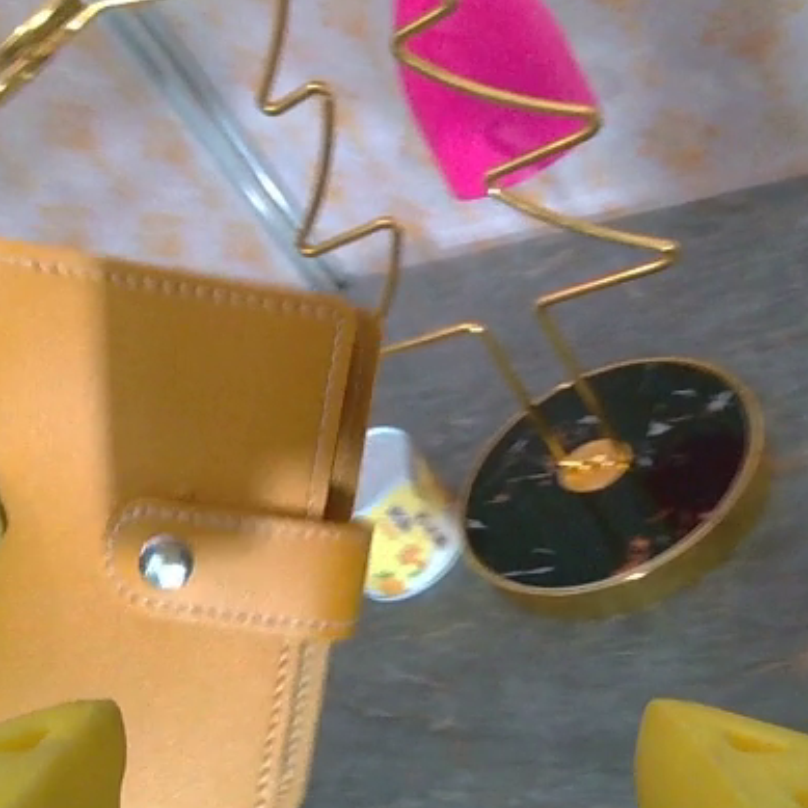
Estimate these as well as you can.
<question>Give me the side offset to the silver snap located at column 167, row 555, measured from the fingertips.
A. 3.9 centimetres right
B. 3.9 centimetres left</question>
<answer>B.</answer>
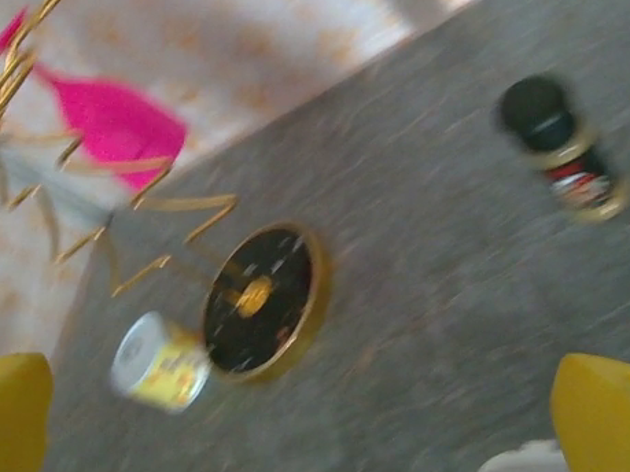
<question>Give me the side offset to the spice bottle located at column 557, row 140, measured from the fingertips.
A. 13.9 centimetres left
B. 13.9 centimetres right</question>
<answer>B.</answer>
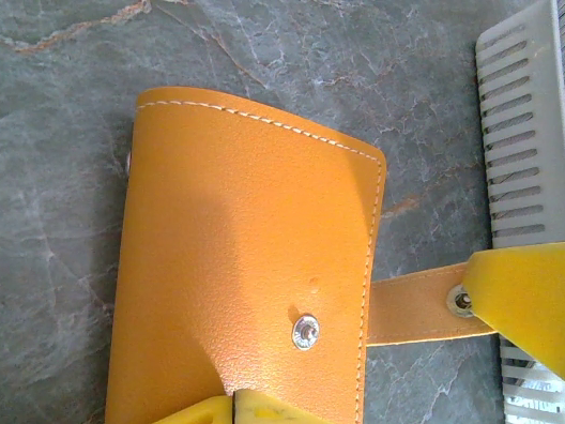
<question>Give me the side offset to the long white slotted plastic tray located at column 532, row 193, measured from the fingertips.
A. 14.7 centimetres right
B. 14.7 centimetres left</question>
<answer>A.</answer>
